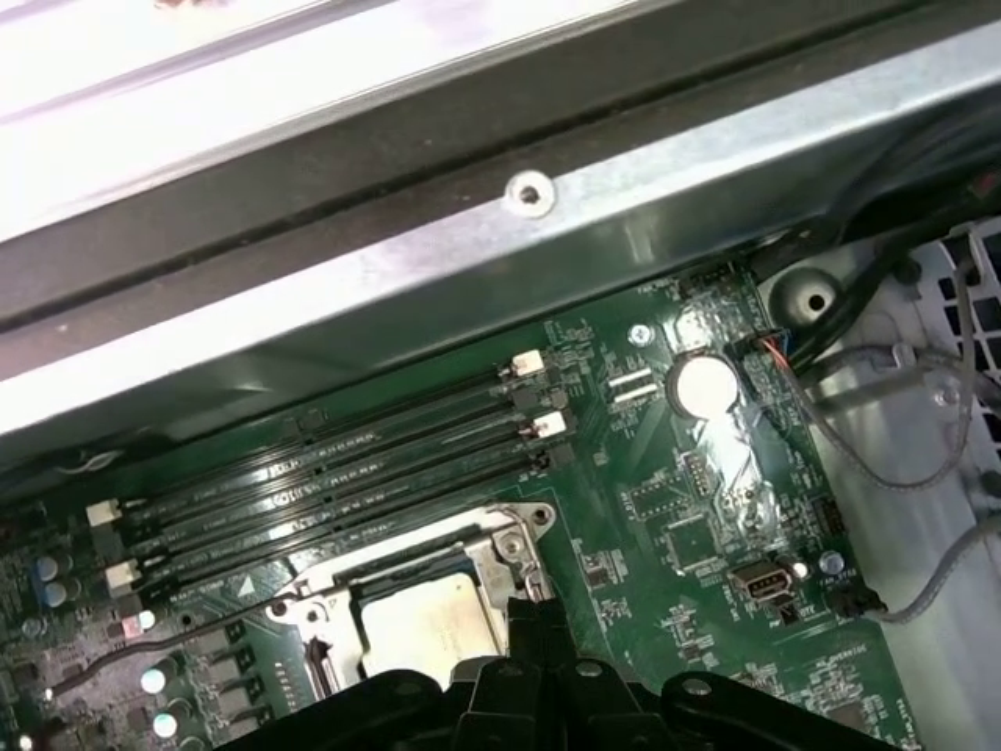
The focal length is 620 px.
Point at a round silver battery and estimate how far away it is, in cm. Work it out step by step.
Position in the image: (703, 385)
Edge pixels: (665, 384), (740, 384)
Size in the image = 740 − 665 = 75 px
Real size ≈ 2.4 cm
Distance from the camera = focal length × real size ÷ size in the image = 620 × 2.4 ÷ 75 = 19.8 cm
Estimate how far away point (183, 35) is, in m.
0.237
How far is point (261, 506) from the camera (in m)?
0.209
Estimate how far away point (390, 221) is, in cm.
6.3
